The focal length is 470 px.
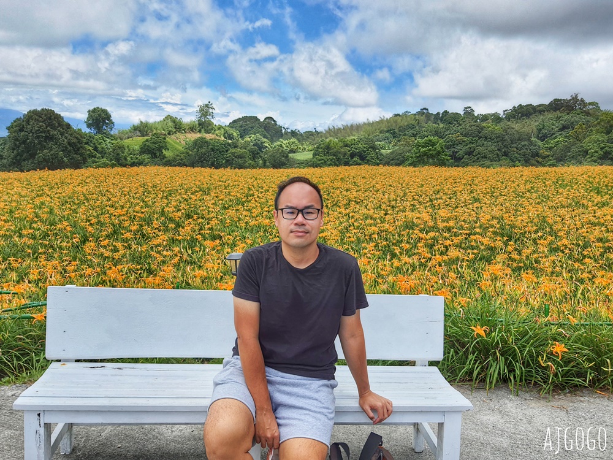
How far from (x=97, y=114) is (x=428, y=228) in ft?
12.5

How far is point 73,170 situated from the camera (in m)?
5.22

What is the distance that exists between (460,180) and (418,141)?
3.01 feet

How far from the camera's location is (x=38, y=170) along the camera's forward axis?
5.07m

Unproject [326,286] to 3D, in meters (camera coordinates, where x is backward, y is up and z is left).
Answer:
(-1.43, -0.17, -0.06)

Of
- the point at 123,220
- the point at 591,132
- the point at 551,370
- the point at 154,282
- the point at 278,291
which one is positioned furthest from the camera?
the point at 591,132

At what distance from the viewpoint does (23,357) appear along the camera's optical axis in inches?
94.8

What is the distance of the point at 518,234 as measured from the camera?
4.54 metres

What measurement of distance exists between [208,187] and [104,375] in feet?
12.2

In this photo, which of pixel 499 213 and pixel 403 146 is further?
pixel 403 146

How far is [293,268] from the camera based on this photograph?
1422 mm

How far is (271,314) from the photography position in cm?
140

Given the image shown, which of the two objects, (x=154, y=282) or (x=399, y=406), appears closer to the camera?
(x=399, y=406)

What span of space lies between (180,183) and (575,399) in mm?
4196

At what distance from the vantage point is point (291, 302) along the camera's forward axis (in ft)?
4.59

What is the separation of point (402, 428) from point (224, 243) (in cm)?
253

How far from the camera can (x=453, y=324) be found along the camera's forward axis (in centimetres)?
248

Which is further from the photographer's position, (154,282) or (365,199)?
(365,199)

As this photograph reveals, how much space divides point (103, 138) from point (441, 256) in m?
3.98

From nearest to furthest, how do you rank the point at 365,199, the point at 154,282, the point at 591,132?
the point at 154,282, the point at 365,199, the point at 591,132

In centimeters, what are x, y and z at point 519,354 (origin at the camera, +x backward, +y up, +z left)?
(-229, -60, -103)

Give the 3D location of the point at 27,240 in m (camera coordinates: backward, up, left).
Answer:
(-3.86, -0.09, 2.27)

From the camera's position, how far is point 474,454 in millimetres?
1836
